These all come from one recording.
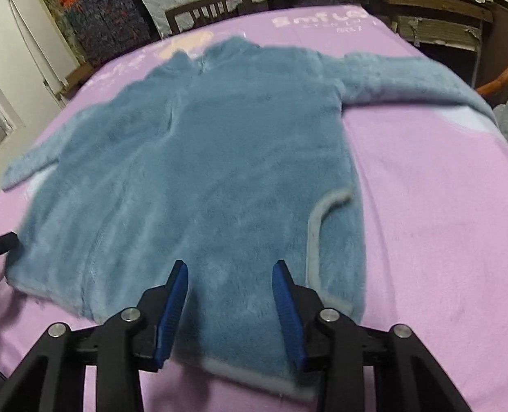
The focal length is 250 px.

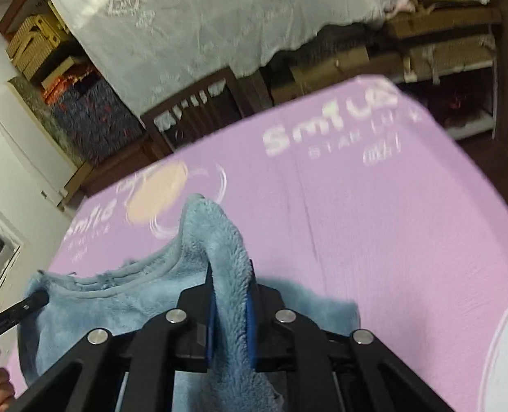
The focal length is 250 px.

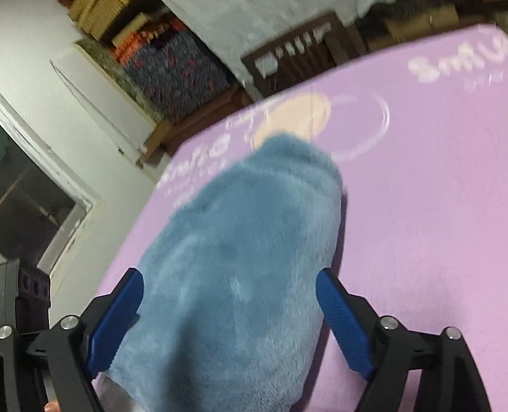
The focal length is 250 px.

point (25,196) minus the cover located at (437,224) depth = 27.4 inches
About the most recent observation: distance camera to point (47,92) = 34.3 inches
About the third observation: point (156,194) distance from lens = 23.0 inches
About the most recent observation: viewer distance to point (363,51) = 32.2 inches
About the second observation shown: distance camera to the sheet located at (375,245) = 8.3 inches
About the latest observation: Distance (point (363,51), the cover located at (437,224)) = 38.1 inches
